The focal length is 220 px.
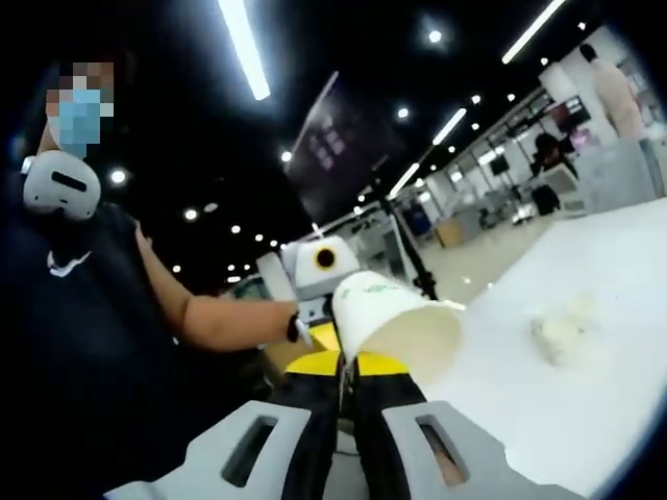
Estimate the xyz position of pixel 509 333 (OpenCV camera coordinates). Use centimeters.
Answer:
(40.1, 19.5, 39.9)

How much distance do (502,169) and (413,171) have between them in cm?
268.7

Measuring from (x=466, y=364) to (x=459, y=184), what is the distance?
584.5 cm

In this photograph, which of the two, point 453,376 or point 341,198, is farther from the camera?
point 341,198

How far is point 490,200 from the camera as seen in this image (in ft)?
15.378

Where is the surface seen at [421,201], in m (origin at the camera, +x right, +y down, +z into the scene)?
(2.158, -1.435, 5.755)

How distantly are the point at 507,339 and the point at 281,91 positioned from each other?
2568 millimetres

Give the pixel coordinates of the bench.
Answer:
(584, 271)

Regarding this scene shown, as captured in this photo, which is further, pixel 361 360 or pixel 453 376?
pixel 453 376

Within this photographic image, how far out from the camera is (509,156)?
13.211 feet

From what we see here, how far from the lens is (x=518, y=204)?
4133 mm

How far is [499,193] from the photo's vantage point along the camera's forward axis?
4.459m

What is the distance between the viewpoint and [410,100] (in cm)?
283.7

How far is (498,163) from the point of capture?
3434 mm

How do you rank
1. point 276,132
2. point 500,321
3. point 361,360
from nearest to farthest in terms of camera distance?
point 361,360
point 500,321
point 276,132

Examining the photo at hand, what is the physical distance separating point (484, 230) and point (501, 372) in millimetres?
5926

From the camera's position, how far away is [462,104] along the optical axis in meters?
3.158

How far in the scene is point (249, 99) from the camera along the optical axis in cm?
168.2
